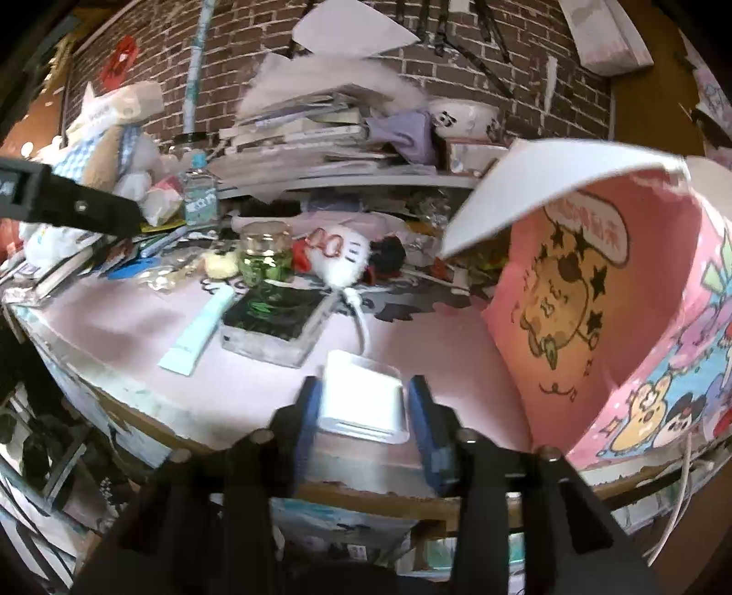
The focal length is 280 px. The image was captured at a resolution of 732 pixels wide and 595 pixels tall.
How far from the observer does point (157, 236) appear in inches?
11.60

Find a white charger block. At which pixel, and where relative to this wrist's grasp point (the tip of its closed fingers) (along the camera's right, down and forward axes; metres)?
(364,396), offset (-0.002, 0.003, -0.006)

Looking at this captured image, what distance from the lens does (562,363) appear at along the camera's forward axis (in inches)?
3.88

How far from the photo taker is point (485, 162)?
0.30 metres

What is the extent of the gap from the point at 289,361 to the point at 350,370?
0.04 meters

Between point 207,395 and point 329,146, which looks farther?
point 329,146

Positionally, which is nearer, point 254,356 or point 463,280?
point 254,356

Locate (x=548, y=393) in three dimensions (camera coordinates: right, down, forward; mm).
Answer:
(83, 38, 103)

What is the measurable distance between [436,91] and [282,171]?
1.505 feet

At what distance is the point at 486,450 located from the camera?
6.9cm

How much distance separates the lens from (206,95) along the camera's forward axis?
540 mm

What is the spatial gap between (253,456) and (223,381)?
8.2 centimetres

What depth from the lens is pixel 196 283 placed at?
0.22m

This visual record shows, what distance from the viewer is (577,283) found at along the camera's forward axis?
99 millimetres

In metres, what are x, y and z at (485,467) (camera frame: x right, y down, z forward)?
(0.032, 0.043, 0.062)

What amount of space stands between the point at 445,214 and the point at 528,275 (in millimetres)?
213

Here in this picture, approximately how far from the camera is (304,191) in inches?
14.37

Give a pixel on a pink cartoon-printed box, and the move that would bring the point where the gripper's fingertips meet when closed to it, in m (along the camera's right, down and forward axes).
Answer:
[595,321], offset (0.088, -0.032, -0.048)

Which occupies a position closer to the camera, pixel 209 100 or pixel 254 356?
pixel 254 356
